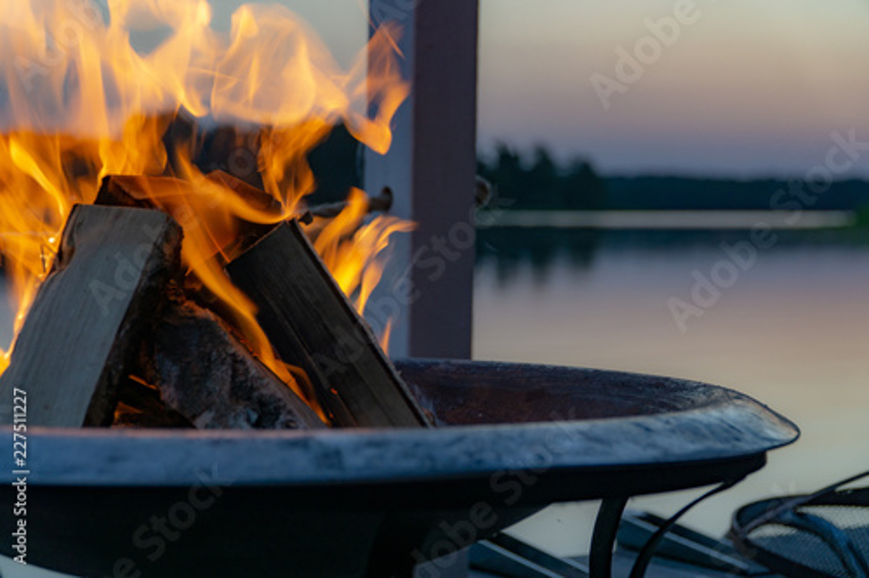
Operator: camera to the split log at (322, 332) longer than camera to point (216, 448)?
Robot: Yes
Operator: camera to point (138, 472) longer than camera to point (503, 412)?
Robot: No
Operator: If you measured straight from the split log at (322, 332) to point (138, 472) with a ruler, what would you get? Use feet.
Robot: 1.5
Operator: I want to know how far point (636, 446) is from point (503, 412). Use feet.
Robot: 1.8
